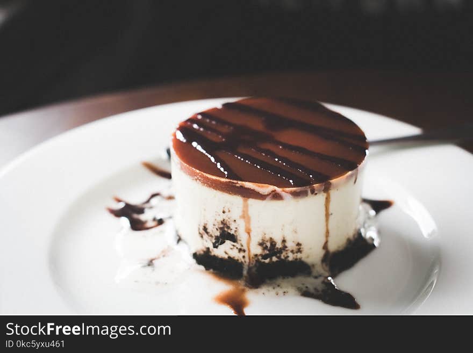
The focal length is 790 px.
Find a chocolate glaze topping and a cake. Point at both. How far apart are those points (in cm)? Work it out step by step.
Chocolate glaze topping: at (271, 143), depth ≈ 30.9 cm
Cake: at (267, 186), depth ≈ 28.7 cm
Offset in the image plane ≈ 1.7 cm
Depth offset = 30.9 − 28.7 = 2.2 cm
Distance = √(offset in the image plane² + depth offset²) = √(1.7² + 2.2²) = 2.8 cm
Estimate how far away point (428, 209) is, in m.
0.325
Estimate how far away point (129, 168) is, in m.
0.361
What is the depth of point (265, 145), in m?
0.308
